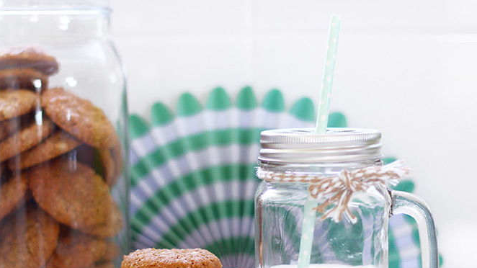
What is the depth value of the green striped paper straw at (319,129)? (Unit: cm) No need to be exact.
Answer: Its depth is about 62 cm.
Give the depth of the clear glass mug at (335,251) relative to the camera. (Unit: cm) No need to be exact.
Answer: The clear glass mug at (335,251) sits about 64 cm away.
Say whether the twine bow at (340,186) sits closer to the lens than point (14,22) does. Write 1 for yes and 0 for no.
Answer: 1
